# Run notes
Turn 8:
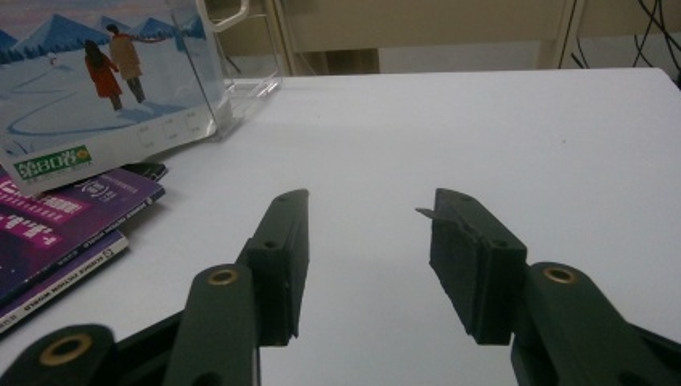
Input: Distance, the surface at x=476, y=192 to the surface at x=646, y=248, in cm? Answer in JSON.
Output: {"result_cm": 9.3}
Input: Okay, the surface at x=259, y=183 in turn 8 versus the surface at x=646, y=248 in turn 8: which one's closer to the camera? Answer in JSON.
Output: {"result": "surface at x=646, y=248 in turn 8"}
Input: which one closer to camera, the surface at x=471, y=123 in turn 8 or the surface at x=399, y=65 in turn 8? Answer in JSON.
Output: {"result": "surface at x=471, y=123 in turn 8"}
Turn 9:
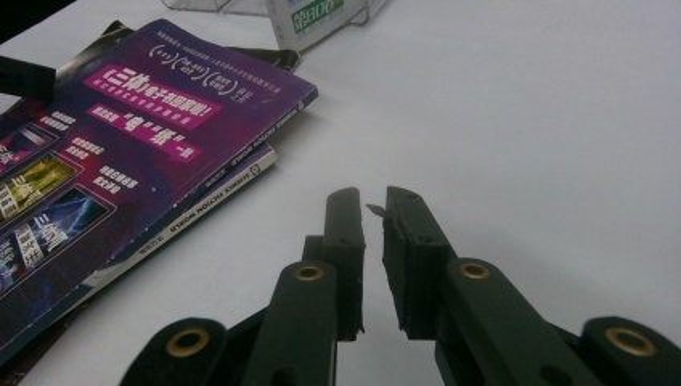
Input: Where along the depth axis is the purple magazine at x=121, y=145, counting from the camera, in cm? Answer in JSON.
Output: {"result_cm": 20.1}
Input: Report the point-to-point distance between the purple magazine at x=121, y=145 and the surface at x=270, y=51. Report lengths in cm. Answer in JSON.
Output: {"result_cm": 12.0}
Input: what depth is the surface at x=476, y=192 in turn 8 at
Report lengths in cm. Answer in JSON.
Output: {"result_cm": 23.6}
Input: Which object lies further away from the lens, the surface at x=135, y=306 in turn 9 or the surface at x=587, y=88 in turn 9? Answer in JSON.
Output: {"result": "surface at x=587, y=88 in turn 9"}
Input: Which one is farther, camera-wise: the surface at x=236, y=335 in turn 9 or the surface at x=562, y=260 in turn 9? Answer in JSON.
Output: {"result": "surface at x=562, y=260 in turn 9"}
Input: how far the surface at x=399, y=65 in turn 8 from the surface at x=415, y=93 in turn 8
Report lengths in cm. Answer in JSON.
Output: {"result_cm": 203.9}
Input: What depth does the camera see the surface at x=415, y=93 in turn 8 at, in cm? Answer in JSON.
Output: {"result_cm": 36.7}
